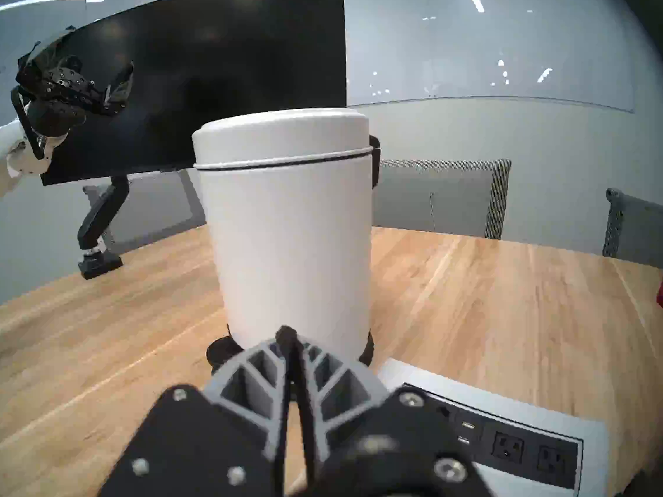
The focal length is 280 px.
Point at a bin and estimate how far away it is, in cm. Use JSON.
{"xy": [288, 236], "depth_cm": 22.3}
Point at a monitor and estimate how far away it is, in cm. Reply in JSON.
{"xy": [232, 58], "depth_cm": 46.7}
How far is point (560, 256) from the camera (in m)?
0.518
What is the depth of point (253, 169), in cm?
20.6
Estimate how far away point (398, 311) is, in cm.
41.6
